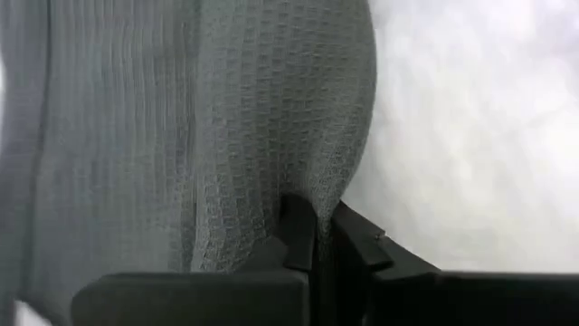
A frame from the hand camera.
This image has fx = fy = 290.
Please report the distance between the lens and the surface at (307,143).
Answer:
Approximately 0.107 metres
Looking at this photo, what's the depth of the surface at (538,62)?
Answer:
Approximately 0.099 metres
Not the pixel distance, the real one: how far is the surface at (503,258) from the surface at (528,124)?
Answer:
Approximately 0.045 metres
Estimate the distance from the camera to the surface at (329,294).
Answer:
Approximately 0.089 metres
Length of the straight line joining the surface at (307,52) and the surface at (307,143)?
Answer:
Approximately 0.032 metres
Taking depth into account, what's the distance between the surface at (389,223) and the surface at (538,62)?
Answer:
Approximately 0.075 metres
What's the distance from my viewpoint to the surface at (528,124)?
Answer:
Approximately 0.097 metres
Estimate depth: the surface at (307,52).
Answer:
Approximately 0.104 metres
